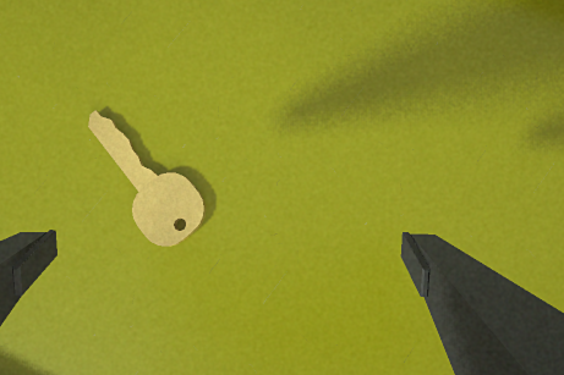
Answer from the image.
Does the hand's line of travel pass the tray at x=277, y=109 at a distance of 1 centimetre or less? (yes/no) No
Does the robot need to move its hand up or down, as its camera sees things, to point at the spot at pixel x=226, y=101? Pointing the TCP at the spot at pixel x=226, y=101 means moving it in the image up.
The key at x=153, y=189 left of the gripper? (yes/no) Yes
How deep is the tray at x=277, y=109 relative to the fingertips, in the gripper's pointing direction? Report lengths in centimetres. The approach-axis offset between the TCP and the tray at x=277, y=109 is 6.2 centimetres.
